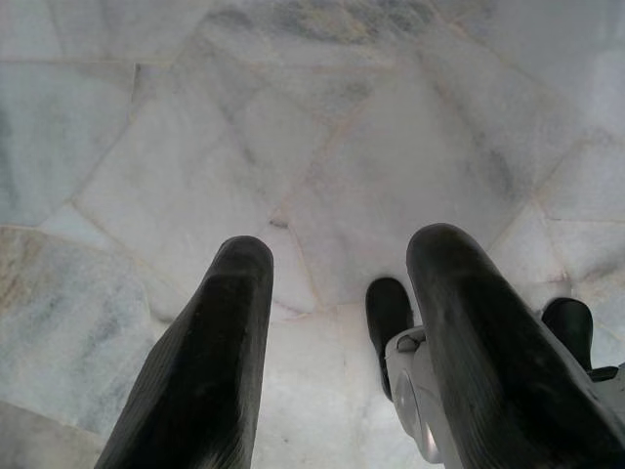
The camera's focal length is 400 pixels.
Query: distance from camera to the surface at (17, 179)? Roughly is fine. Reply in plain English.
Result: Somewhere near 28 inches.
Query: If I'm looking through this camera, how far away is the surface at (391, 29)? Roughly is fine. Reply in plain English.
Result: Somewhere near 26 inches.
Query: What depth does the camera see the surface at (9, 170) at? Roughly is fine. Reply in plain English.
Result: I'd say 29 inches.
